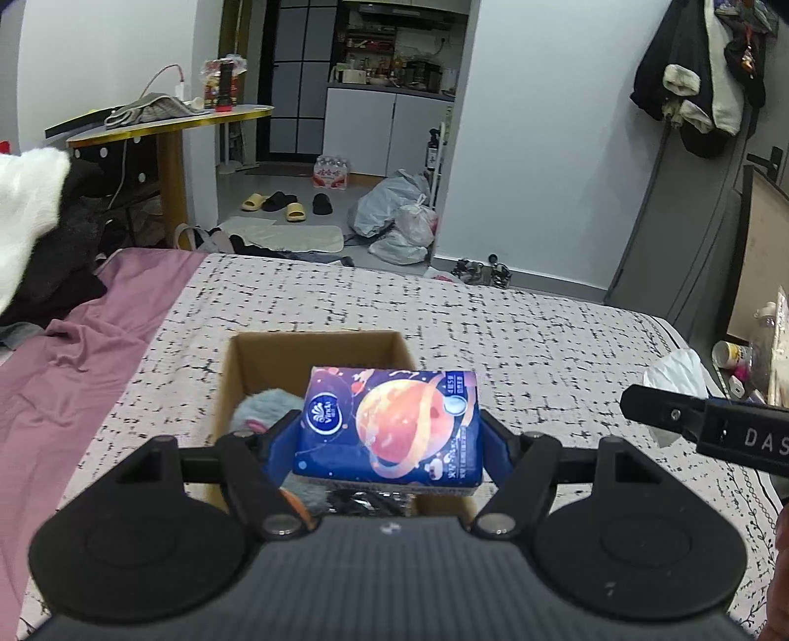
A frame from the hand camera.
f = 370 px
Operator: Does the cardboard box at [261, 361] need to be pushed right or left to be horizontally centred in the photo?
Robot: right
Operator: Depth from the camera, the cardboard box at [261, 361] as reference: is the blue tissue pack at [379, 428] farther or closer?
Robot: closer
